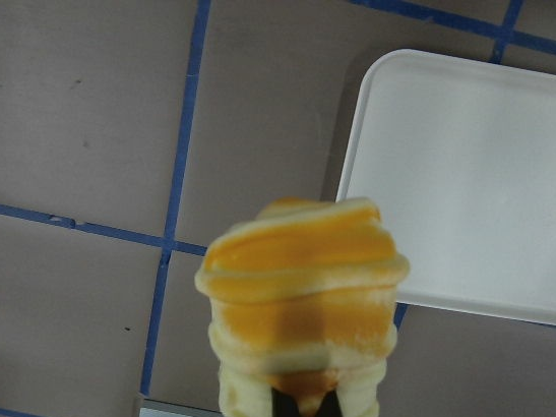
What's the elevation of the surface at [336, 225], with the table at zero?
Relative to the table, the height of the surface at [336, 225] is 27.1 cm.
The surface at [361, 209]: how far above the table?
The surface at [361, 209] is 26.7 cm above the table.
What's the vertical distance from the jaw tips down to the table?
To bring its tips level with the table, the hand must descend 28.6 cm.
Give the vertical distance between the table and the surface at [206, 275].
Measured up from the table, the surface at [206, 275] is at 27.8 cm.
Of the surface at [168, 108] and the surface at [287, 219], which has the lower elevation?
The one that's lower is the surface at [168, 108].
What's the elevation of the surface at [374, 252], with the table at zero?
Measured up from the table, the surface at [374, 252] is at 27.7 cm.
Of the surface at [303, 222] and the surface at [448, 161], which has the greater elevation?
Of the surface at [303, 222] and the surface at [448, 161], the surface at [303, 222] is higher.
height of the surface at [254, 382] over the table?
Measured up from the table, the surface at [254, 382] is at 29.1 cm.
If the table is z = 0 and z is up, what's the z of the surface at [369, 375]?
Measured up from the table, the surface at [369, 375] is at 28.7 cm.
